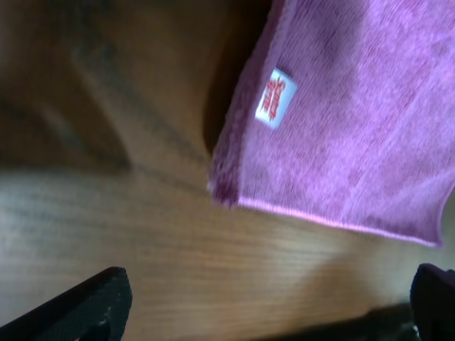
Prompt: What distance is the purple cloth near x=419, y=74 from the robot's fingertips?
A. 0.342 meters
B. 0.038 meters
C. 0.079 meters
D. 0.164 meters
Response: D. 0.164 meters

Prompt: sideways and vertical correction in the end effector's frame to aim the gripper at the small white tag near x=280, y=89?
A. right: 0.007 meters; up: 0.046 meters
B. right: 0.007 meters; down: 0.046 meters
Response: A. right: 0.007 meters; up: 0.046 meters

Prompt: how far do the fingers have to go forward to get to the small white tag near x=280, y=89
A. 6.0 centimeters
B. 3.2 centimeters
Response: A. 6.0 centimeters

